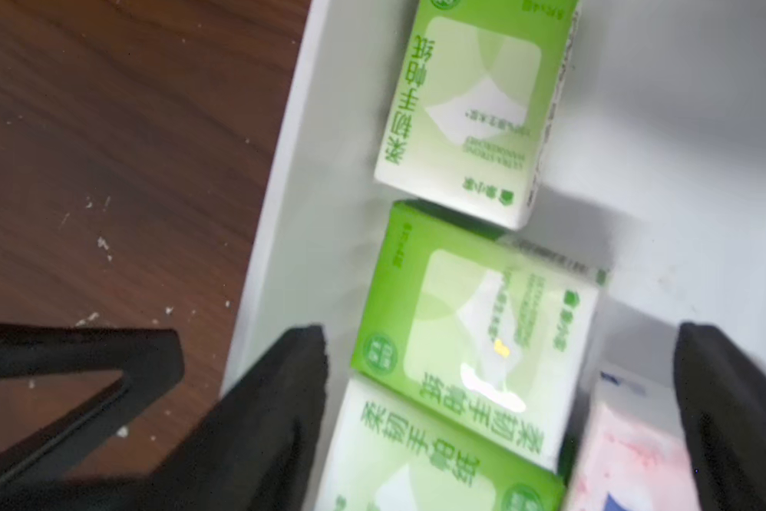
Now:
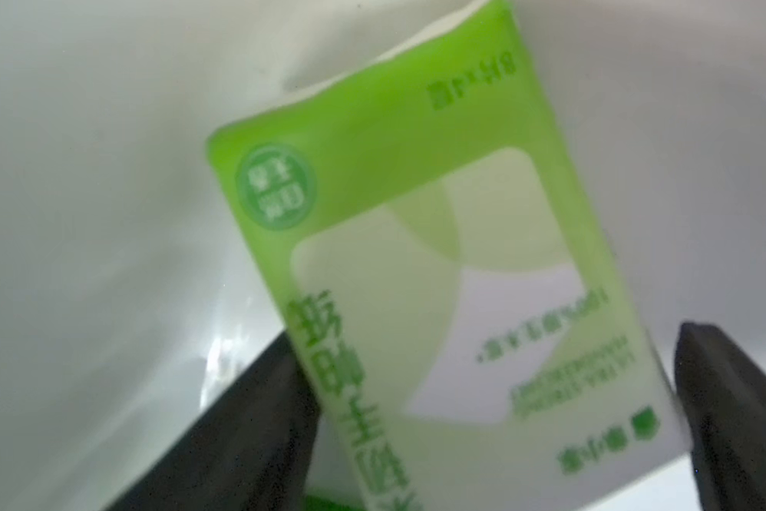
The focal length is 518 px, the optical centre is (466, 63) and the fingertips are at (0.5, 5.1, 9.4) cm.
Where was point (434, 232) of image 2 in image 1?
[487, 53]
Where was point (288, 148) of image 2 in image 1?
out of view
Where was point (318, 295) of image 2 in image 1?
[430, 40]
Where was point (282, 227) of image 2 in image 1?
[437, 6]
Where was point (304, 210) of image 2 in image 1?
[449, 6]
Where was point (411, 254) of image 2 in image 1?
[473, 54]
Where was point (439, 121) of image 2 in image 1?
[520, 14]
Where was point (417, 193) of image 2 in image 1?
[492, 34]
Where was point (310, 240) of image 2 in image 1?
[442, 18]
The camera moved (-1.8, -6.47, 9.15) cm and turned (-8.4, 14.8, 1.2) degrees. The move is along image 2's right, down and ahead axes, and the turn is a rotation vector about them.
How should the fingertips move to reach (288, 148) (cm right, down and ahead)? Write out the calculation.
Match in image 1: out of view, so can't triangulate
Depth by eye ≈ 7.8 cm
Right of the camera = (x − centre x) × depth ÷ focal length = (288 − 466) × 7.8 ÷ 518 = -2.7 cm
Down from the camera = (y − centre y) × depth ÷ focal length = (148 − 63) × 7.8 ÷ 518 = 1.3 cm
Offset = (right, down, depth) − fingertips = (-2.7, 1.3, 7.8) − (0.5, 5.1, 9.4) = (-3.2, -3.8, -1.6) cm
Between the fingers? no
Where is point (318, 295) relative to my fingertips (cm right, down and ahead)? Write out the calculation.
Match in image 1: (430, 40)
Lens distortion: small
With the camera's turn undone = (430, 40) rotated by (8.4, -14.8, -1.2) degrees = (286, -39)
Disparity in y = -39 − 295 = -334 px
Pixels from centre = -39 − 63 = -102 px
Depth = (focal length × move down − pixels from centre × move ahead) ÷ disparity = (518 × (-6.47) − (-102) × 9.15) ÷ (-334) = (-3351.46 − (-933.3)) ÷ (-334) = -2418.16 ÷ (-334) = 7.2 cm
Right of the camera ≈ -2.1 cm
Down from the camera ≈ 3.0 cm
Offset = (right, down, depth) − fingertips = (-2.1, 3.0, 7.2) − (0.5, 5.1, 9.4) = (-2.6, -2.1, -2.2) cm
Between the fingers? no
